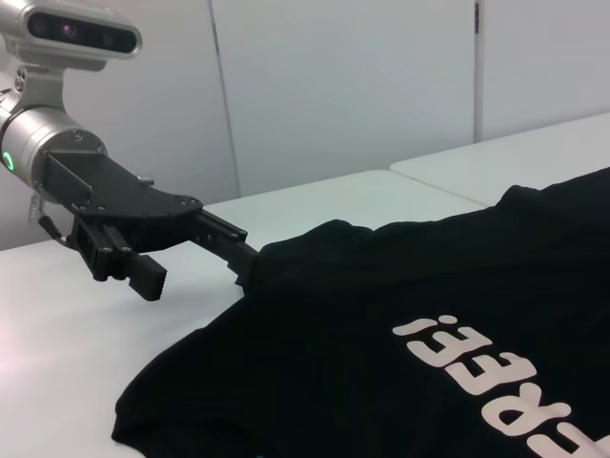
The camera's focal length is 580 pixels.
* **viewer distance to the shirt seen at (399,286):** 50 centimetres
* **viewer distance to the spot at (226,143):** 81 centimetres
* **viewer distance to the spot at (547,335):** 41 centimetres
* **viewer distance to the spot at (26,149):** 43 centimetres
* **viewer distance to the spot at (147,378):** 40 centimetres
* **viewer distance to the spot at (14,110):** 44 centimetres
